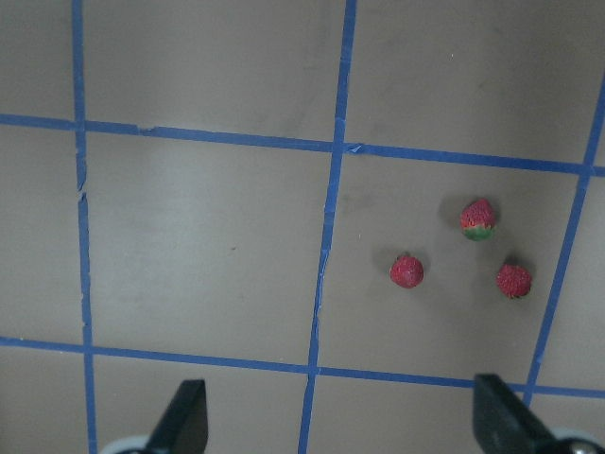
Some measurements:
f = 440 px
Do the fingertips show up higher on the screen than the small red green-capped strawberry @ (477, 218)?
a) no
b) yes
a
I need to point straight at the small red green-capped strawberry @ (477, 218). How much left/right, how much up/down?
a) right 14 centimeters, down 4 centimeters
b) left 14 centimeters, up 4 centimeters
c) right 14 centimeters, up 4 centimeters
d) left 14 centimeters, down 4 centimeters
c
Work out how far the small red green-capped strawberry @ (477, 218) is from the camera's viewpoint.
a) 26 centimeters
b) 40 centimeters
b
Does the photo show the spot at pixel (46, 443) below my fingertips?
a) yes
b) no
a
